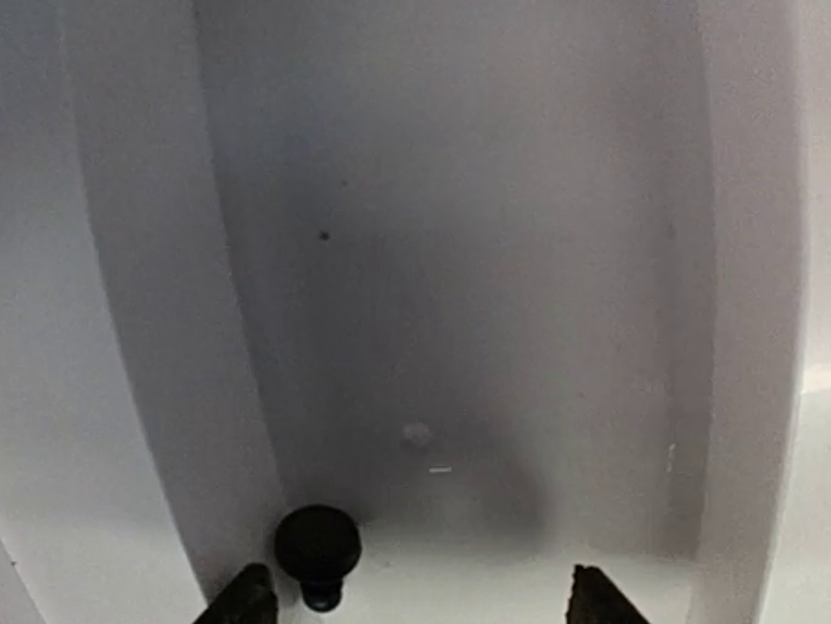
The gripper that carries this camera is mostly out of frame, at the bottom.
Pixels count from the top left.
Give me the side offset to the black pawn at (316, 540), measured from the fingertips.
left 20 mm
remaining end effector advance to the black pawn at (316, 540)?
15 mm
